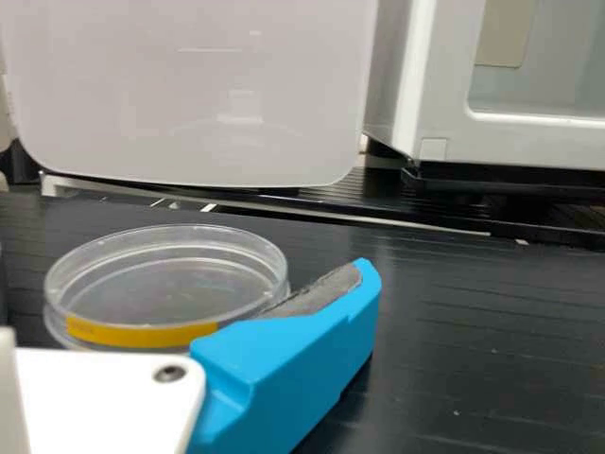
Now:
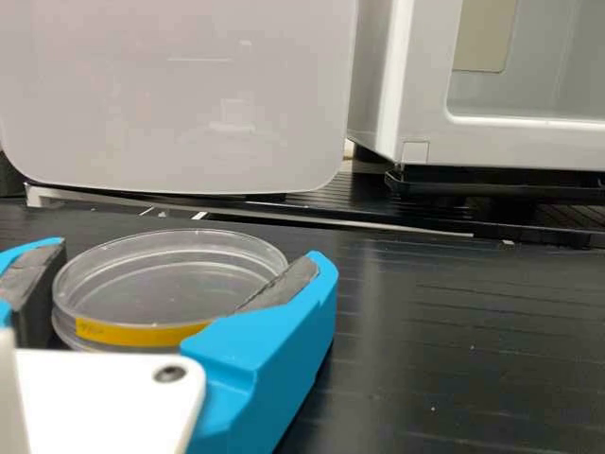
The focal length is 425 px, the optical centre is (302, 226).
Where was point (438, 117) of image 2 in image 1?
[458, 114]
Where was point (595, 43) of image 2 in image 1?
out of view
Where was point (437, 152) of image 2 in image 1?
[456, 150]
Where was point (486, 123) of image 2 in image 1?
[506, 120]
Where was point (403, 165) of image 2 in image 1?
[418, 161]
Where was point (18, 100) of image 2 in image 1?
[32, 89]
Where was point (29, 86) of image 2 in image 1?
[43, 75]
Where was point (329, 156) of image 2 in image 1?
[344, 151]
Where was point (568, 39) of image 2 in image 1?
[588, 36]
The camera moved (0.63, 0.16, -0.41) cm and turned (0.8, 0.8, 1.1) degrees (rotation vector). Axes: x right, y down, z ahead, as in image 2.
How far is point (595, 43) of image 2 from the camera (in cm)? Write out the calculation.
In image 1: out of view, so can't triangulate
Estimated depth ≈ 50.8 cm
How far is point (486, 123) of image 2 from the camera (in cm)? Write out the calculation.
In image 1: (506, 120)
Lens distortion: small
With the camera's turn undone = (506, 120) rotated by (-0.8, -0.8, -1.1) degrees = (496, 123)
Parallax in x = 496 - 486 = 10 px
Pixels from centre = 496 - 302 = 194 px
Depth = (focal length · move right - pixels from centre · move ahead) / parallax = (425 · 0.63 - 194 · (-0.41)) / 10 = (267.75 - (-79.54)) / 10 = 347.29 / 10 = 34.7 cm
